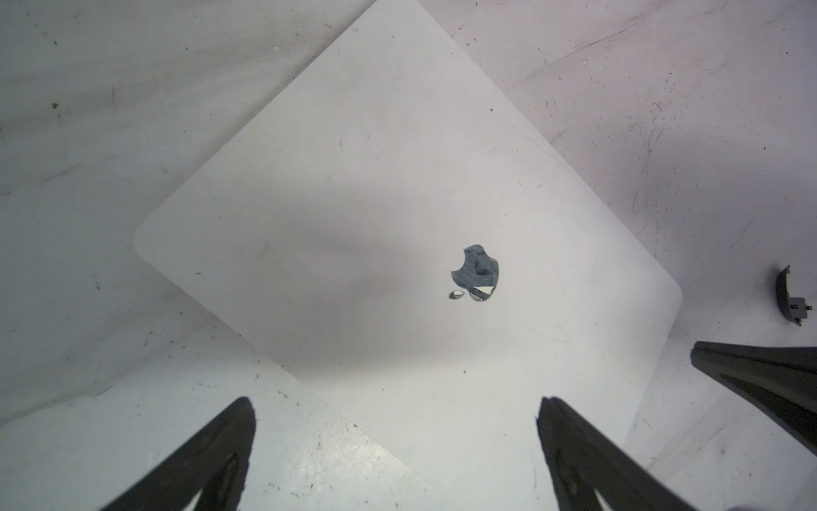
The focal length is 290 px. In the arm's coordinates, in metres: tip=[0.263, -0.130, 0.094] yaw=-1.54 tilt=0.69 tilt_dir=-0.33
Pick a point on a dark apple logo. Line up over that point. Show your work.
Dark apple logo: at (475, 277)
Going straight down, the gripper lands at: (369, 371)
Offset right in the image ≈ 0.065 m
Offset up in the image ≈ 0.049 m
Image right, in the arm's axes = (cos(yaw), sin(yaw)) = (cos(-1.54), sin(-1.54)) = (0.031, -1.000)
Image up, in the arm's axes = (-sin(yaw), cos(yaw)) = (1.000, 0.031)
Move = offset right · image right + offset up · image up = 0.065 · (0.031, -1.000) + 0.049 · (1.000, 0.031) = (0.051, -0.063) m
New position = tip + move = (0.263, -0.130) + (0.051, -0.063) = (0.314, -0.193) m
Distance to move = √(0.051² + (-0.063)²) = 0.081 m
Lined up before the move (within 0.02 m)? 0.081 ≥ 0.02, so no
